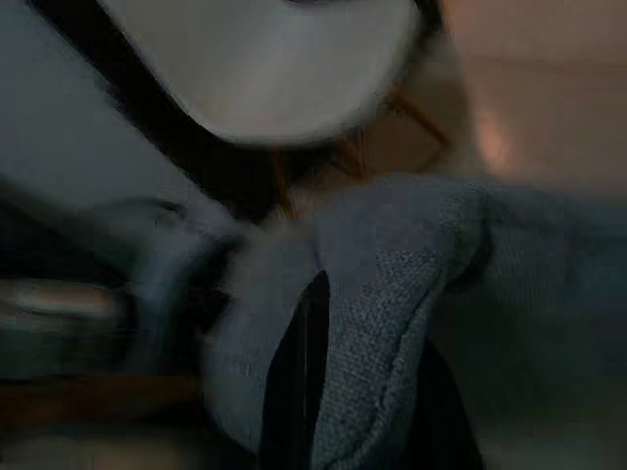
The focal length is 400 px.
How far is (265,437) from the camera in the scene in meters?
0.065

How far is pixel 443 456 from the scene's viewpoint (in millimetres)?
62

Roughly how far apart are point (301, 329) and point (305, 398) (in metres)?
0.013

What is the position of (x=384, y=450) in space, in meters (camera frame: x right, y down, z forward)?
(0.011, 0.034, 0.061)

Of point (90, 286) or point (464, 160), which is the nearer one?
point (90, 286)

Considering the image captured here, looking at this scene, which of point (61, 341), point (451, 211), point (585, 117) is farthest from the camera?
point (585, 117)

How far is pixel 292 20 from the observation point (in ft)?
2.819

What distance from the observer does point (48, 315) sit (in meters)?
0.280

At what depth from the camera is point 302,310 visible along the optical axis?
8.0 centimetres

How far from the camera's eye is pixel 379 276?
74 millimetres

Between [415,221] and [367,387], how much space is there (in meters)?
0.036

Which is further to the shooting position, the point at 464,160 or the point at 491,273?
the point at 464,160

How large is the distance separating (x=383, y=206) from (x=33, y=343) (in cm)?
29.1

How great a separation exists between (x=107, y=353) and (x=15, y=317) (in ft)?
0.219

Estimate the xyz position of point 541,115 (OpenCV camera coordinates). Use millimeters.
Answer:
(509, -253, 869)

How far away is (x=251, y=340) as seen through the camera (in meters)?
0.133

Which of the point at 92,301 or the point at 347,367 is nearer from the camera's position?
the point at 347,367

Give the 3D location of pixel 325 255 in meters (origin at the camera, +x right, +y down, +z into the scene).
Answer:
(0.004, 0.006, 0.099)

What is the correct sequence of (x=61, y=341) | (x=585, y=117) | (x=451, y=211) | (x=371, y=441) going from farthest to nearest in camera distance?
(x=585, y=117) > (x=61, y=341) > (x=451, y=211) > (x=371, y=441)

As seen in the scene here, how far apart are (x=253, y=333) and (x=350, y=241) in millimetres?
60

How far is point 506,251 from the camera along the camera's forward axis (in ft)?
0.367

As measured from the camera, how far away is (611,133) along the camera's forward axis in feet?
2.703
